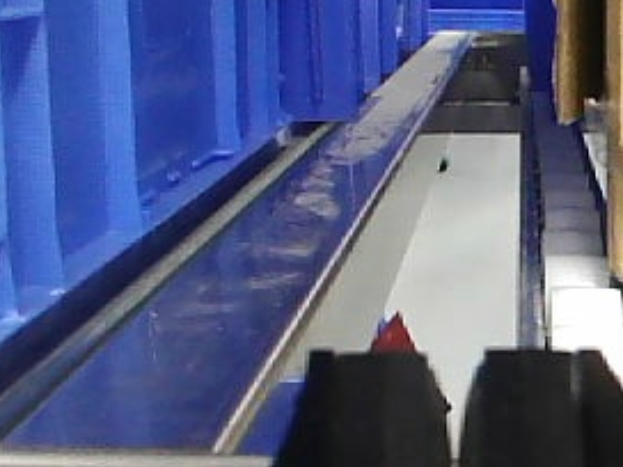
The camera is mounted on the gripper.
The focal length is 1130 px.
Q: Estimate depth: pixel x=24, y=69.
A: 31.6 centimeters
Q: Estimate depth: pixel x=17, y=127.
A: 31.4 centimeters
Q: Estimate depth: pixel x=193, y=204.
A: 46.8 centimeters
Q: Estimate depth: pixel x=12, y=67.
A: 31.1 centimeters
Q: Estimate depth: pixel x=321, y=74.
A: 66.1 centimeters
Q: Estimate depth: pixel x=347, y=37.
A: 65.5 centimeters
